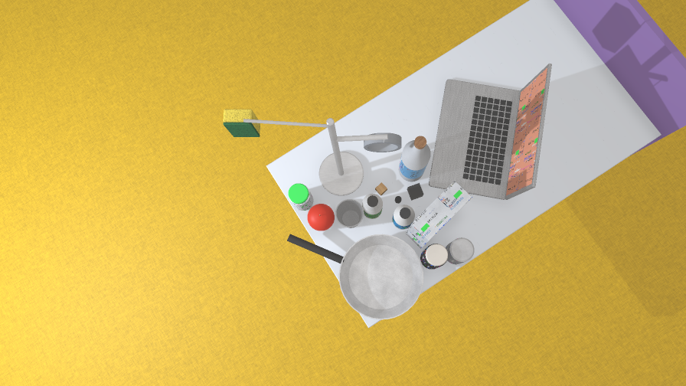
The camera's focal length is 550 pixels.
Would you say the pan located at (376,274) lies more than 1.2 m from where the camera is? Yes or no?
yes
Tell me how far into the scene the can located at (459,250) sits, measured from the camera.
1.49 m
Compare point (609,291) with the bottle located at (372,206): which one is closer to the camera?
the bottle located at (372,206)
